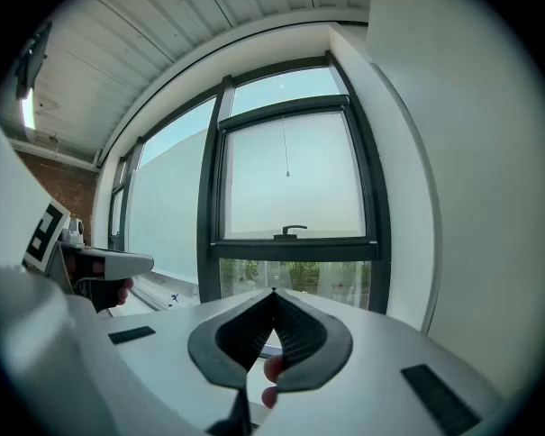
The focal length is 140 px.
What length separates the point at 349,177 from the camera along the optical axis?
635 millimetres

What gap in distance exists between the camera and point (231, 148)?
34.31 inches

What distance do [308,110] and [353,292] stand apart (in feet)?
3.365

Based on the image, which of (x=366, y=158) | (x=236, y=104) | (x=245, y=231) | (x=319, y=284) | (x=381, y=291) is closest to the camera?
(x=381, y=291)

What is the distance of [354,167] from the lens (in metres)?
0.626

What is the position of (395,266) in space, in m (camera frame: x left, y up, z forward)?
(-0.485, -0.186, 0.405)

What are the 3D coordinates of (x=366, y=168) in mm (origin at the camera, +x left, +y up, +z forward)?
(-430, 229, 535)

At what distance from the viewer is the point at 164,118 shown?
1245 millimetres

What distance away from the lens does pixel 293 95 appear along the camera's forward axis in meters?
0.794

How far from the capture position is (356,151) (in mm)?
576

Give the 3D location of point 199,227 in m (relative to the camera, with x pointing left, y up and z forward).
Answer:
(0.419, -0.053, 0.727)

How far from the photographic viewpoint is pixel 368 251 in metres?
0.511

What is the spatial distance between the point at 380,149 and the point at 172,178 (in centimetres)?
146.5

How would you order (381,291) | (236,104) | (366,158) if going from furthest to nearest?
(236,104) > (366,158) > (381,291)

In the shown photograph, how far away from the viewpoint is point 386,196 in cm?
47.4

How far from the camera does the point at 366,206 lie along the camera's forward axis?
535mm

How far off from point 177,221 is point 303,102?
1.192 metres

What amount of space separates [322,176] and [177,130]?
1.520 m

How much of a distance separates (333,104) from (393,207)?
0.639m

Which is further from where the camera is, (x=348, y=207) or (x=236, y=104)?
(x=236, y=104)

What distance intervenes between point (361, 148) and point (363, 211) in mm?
307

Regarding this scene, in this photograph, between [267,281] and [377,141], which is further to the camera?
[267,281]
